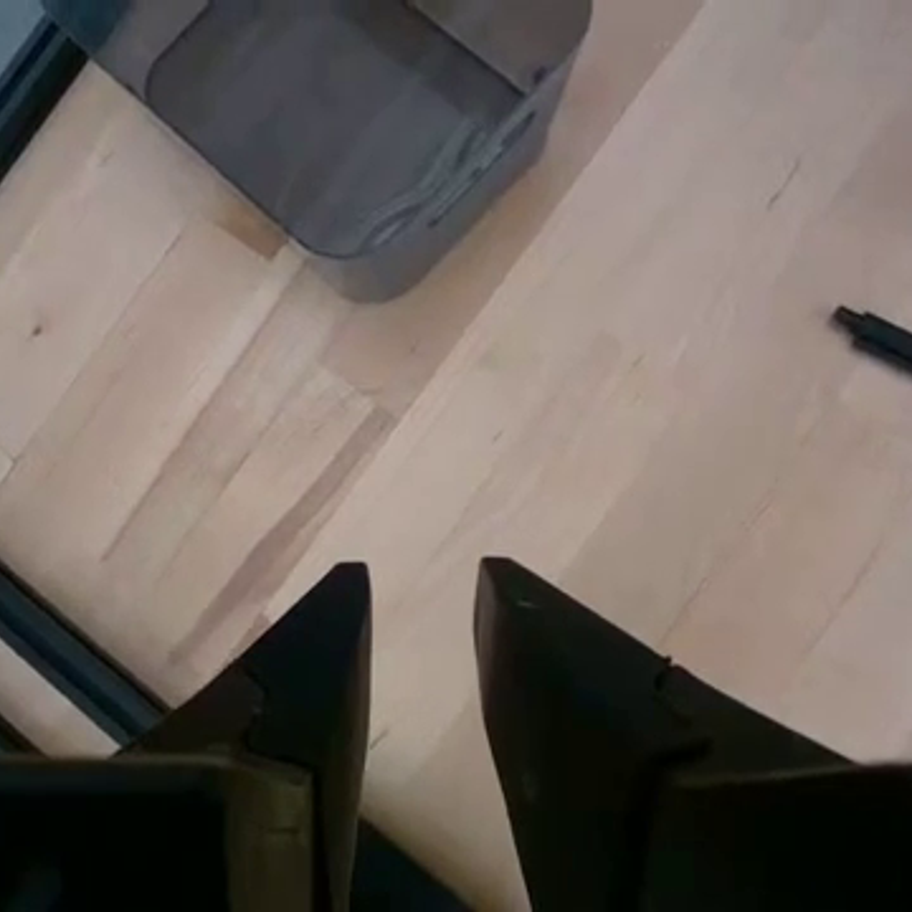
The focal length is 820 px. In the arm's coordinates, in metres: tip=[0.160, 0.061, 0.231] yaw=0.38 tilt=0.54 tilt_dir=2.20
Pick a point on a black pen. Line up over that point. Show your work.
Black pen: at (882, 340)
Going straight down, the gripper lands at: (445, 608)
Offset right in the image ≈ 0.175 m
Offset up in the image ≈ 0.104 m
Image right, in the arm's axes = (cos(yaw), sin(yaw)) = (cos(0.38), sin(0.38)) = (0.929, 0.371)
Image up, in the arm's axes = (-sin(yaw), cos(yaw)) = (-0.371, 0.929)
Move = offset right × image right + offset up × image up = 0.175 × (0.929, 0.371) + 0.104 × (-0.371, 0.929) = (0.124, 0.162) m
Target = tip + move = (0.160, 0.061) + (0.124, 0.162) = (0.284, 0.223) m
Distance to move = √(0.124² + 0.162²) = 0.204 m
Lined up to begin with (within 0.02 m)? 0.204 ≥ 0.02, so no
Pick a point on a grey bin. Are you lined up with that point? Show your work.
Grey bin: at (366, 105)
Going straight down, the gripper lands at: (445, 608)
Offset right in the image ≈ -0.031 m
Offset up in the image ≈ 0.231 m
Image right, in the arm's axes = (cos(yaw), sin(yaw)) = (cos(0.38), sin(0.38)) = (0.929, 0.371)
Image up, in the arm's axes = (-sin(yaw), cos(yaw)) = (-0.371, 0.929)
Move = offset right × image right + offset up × image up = -0.031 × (0.929, 0.371) + 0.231 × (-0.371, 0.929) = (-0.115, 0.203) m
Target = tip + move = (0.160, 0.061) + (-0.115, 0.203) = (0.045, 0.264) m
Distance to move = √((-0.115)² + 0.203²) = 0.233 m
Lined up (within 0.02 m)? 0.233 ≥ 0.02, so no
